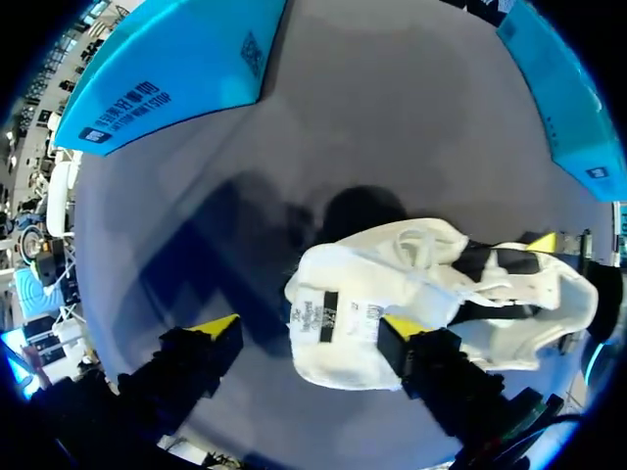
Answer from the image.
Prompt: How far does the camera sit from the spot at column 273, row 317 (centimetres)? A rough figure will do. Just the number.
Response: 19

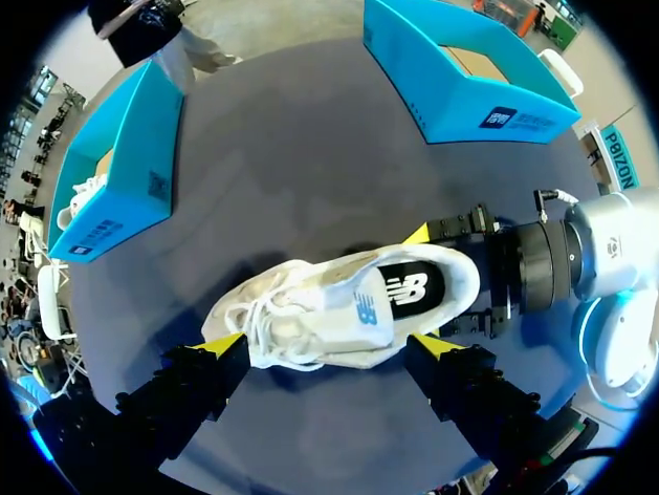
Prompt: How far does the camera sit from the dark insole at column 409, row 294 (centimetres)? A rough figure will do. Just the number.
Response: 22

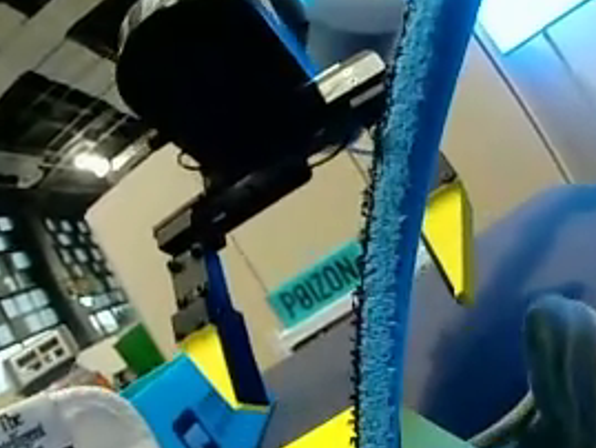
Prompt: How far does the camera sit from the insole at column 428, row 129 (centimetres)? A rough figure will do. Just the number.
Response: 6

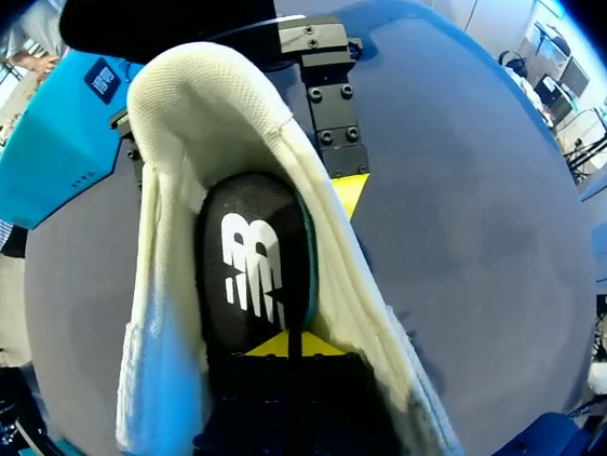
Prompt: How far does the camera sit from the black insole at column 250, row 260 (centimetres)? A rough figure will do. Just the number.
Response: 11

